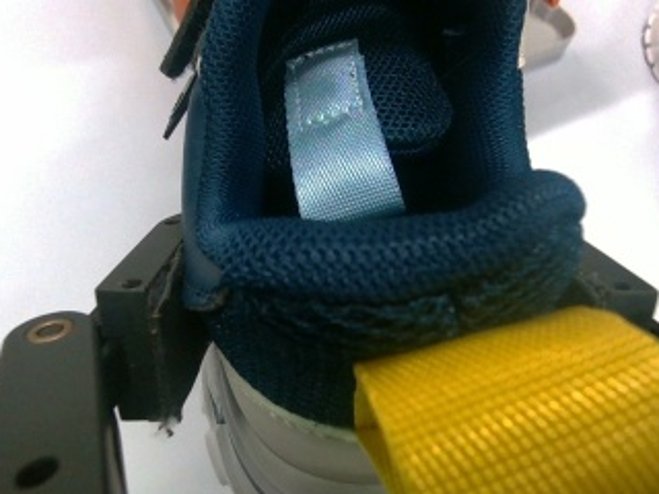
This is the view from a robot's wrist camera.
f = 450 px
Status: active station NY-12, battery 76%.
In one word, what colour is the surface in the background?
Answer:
white
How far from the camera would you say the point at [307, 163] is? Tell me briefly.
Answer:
The point at [307, 163] has a depth from the camera of 7.9 cm.
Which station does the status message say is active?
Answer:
NY-12
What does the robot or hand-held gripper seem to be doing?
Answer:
gripping a shoe by its heel
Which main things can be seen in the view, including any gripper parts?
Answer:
a shoe, a yellow strap, black gripper fingers
